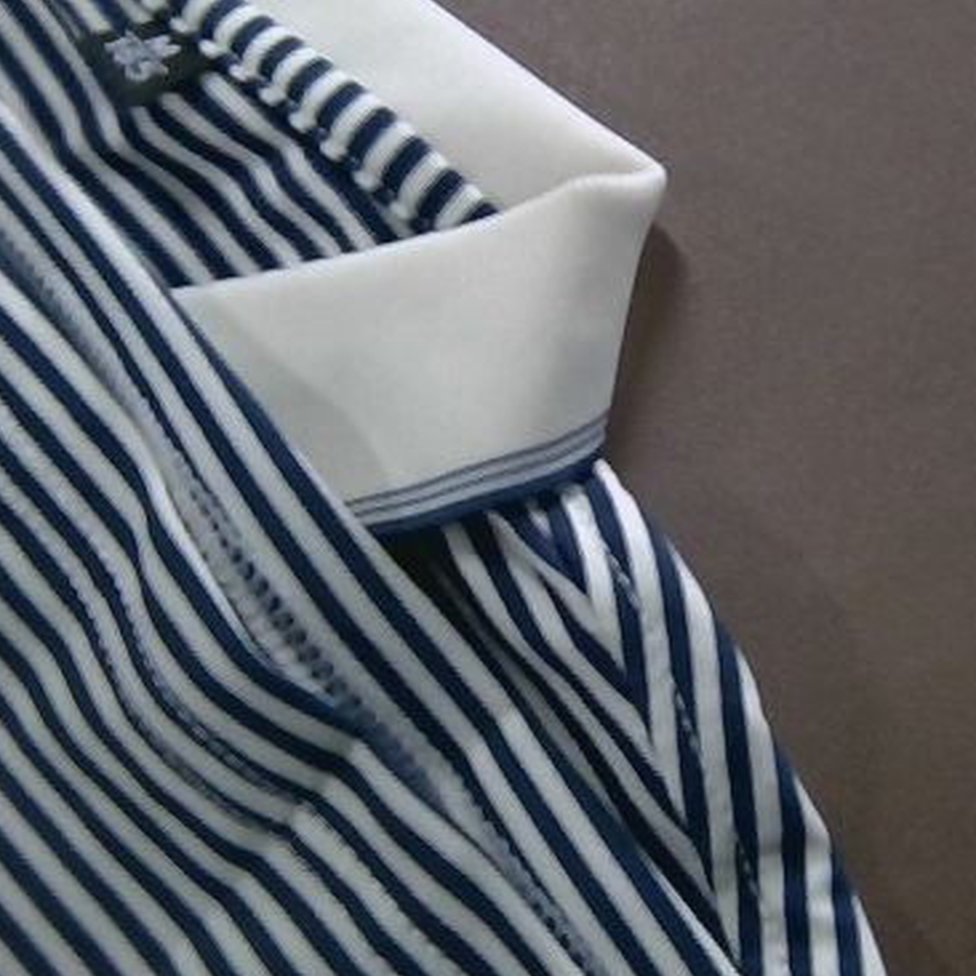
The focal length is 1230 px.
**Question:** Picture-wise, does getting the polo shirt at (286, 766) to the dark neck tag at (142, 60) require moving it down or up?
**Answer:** Up.

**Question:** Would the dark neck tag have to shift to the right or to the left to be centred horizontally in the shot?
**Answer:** Right.

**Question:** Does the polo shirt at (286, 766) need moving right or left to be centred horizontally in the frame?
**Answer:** Right.

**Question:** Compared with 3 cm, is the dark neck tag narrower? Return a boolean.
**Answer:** True

